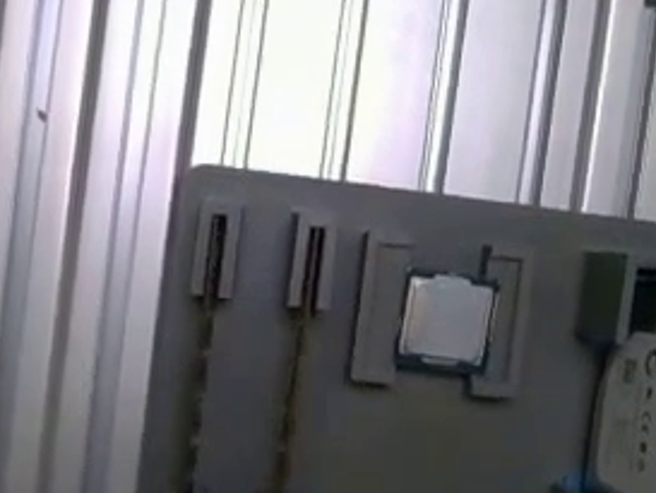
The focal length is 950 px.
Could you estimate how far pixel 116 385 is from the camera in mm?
368

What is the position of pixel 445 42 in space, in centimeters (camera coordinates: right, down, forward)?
(4.5, -8.0, 38.5)

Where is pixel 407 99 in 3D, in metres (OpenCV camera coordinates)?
(0.030, -0.057, 0.383)

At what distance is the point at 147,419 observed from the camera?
1.203ft

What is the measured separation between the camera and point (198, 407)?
1.193ft

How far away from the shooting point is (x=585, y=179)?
0.392m

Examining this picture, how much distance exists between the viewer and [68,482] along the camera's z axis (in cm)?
36.5

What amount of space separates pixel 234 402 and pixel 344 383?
44mm

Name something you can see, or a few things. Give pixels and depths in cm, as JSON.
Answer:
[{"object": "ram", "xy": [294, 385], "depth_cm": 36.5}, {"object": "square processor chip", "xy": [445, 318], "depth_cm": 36.5}]

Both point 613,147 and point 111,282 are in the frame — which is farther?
point 613,147

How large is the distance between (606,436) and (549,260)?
70 millimetres

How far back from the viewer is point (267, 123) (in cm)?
37.6

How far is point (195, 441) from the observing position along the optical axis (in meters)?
0.363

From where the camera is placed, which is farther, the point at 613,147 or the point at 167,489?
the point at 613,147

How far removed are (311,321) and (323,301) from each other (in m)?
0.023

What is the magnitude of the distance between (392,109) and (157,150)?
9.4 centimetres

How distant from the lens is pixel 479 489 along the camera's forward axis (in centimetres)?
37.9
